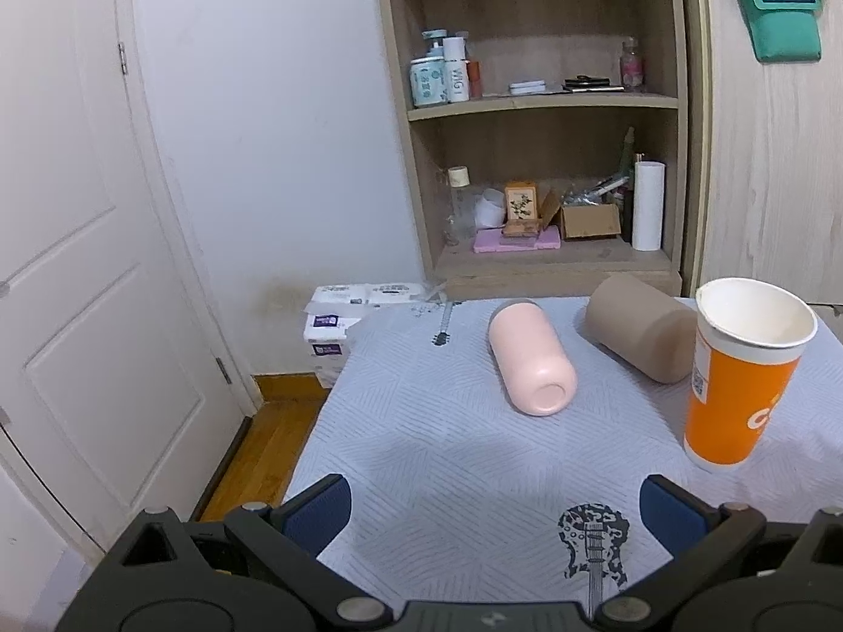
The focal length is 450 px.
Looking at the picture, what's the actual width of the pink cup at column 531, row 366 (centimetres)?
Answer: 6 centimetres or so.
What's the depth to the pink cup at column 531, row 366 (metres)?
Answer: The depth is 0.37 metres.
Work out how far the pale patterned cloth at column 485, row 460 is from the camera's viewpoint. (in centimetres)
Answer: Somewhere near 36 centimetres.
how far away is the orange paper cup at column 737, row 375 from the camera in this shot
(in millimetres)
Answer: Around 257 millimetres.
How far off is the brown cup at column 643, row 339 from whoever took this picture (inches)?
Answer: 15 inches from the camera.
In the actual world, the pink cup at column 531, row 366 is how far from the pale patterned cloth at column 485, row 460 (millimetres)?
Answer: It comes to 85 millimetres.
